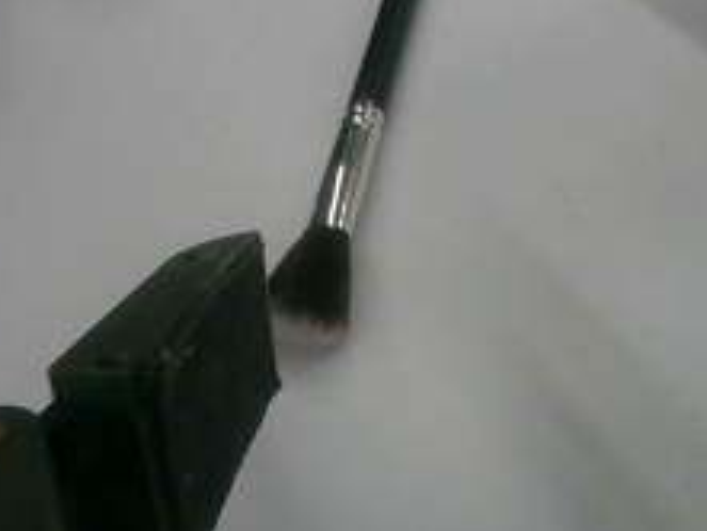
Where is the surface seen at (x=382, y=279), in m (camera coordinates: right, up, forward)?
(0.009, -0.004, 0.197)

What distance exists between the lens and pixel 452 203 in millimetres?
204

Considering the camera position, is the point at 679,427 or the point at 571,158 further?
the point at 571,158

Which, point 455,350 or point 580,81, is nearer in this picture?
point 455,350

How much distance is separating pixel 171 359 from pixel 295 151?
16.4 centimetres

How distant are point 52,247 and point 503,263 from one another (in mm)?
145

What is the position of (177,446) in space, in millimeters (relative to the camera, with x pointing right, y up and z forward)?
(-18, -19, 75)

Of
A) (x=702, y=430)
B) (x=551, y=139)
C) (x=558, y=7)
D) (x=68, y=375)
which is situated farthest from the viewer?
(x=558, y=7)

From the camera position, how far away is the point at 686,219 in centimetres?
17.8

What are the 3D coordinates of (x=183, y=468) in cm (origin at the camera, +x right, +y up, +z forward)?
(-1.7, -2.1, 7.6)

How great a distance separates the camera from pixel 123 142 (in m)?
0.256

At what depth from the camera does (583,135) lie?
7.93 inches

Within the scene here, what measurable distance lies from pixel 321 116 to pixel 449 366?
0.330 feet

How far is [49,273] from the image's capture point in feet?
0.770

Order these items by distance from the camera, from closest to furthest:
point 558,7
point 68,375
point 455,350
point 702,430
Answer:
point 68,375
point 702,430
point 455,350
point 558,7

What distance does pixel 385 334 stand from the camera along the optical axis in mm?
188

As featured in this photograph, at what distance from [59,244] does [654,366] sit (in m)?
0.186

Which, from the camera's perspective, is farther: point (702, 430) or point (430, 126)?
point (430, 126)

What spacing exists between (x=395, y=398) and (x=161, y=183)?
11.3cm

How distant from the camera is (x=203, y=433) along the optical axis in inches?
3.22

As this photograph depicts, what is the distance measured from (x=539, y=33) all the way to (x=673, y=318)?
11.2 cm

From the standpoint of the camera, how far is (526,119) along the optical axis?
21.1 centimetres

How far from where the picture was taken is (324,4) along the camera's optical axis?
0.869ft
